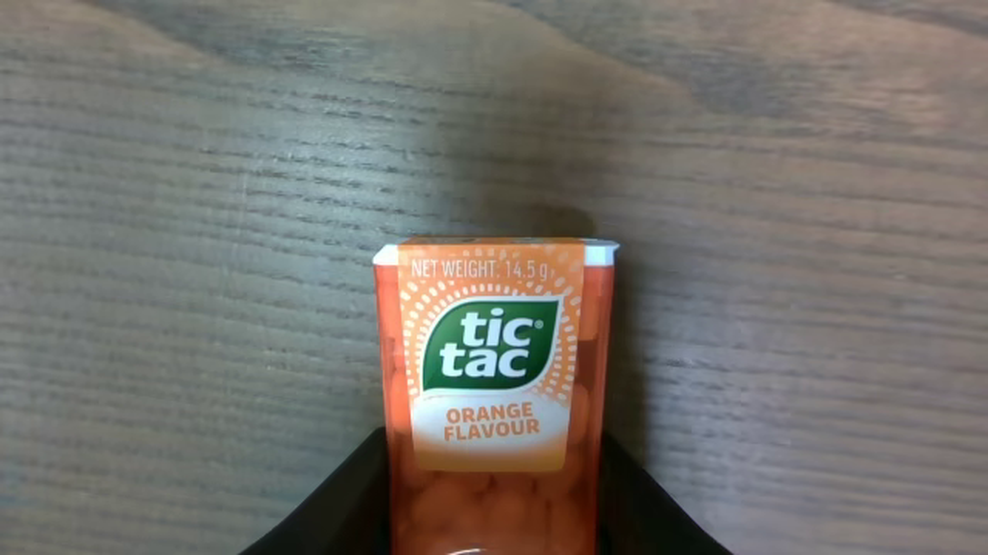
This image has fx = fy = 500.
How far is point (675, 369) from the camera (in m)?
0.095
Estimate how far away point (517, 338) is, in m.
0.074
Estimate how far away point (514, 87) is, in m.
0.088
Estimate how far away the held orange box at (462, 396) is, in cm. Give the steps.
Actual size ≈ 3.4 cm
Endpoints: (385, 396), (602, 396)
Apparent size = 602 - 385 = 217 px
Depth = focal length * actual size / apparent size = 500 * 3.4 / 217 = 7.8 cm
